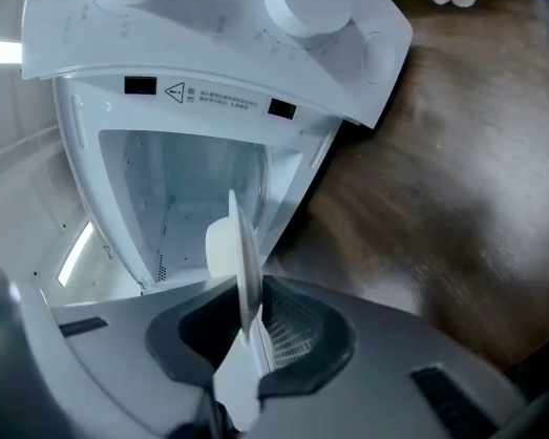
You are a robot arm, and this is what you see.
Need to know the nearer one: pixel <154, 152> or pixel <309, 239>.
Pixel <309, 239>

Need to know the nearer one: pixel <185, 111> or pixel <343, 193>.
Pixel <185, 111>

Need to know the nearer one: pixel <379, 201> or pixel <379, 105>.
Pixel <379, 105>

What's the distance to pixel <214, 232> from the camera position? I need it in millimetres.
141 millimetres

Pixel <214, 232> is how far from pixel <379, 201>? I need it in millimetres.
152 millimetres

